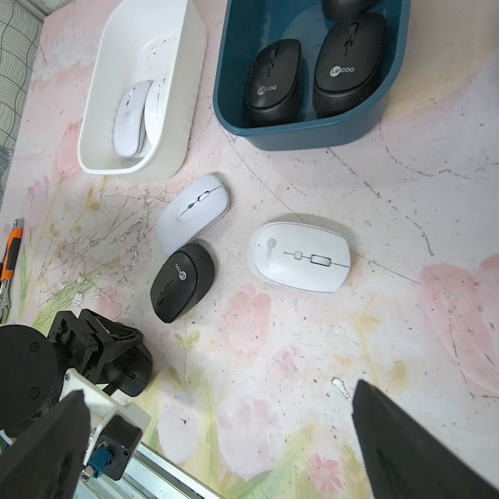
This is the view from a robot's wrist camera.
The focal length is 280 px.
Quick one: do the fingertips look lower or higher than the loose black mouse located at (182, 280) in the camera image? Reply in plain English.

In the camera image, the fingertips appear lower than the loose black mouse located at (182, 280).

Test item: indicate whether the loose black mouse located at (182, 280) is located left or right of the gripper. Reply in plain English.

Relative to my fingers, the loose black mouse located at (182, 280) is on my left.

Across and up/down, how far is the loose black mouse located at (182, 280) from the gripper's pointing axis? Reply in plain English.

Aligning the claw with the loose black mouse located at (182, 280) in the tool frame takes 4.2 centimeters left and 8.5 centimeters down.

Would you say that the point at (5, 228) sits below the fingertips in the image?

No.

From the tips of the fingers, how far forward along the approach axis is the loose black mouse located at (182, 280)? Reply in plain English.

The fingertips would draw even with the loose black mouse located at (182, 280) after a forward move of 20.0 centimeters.

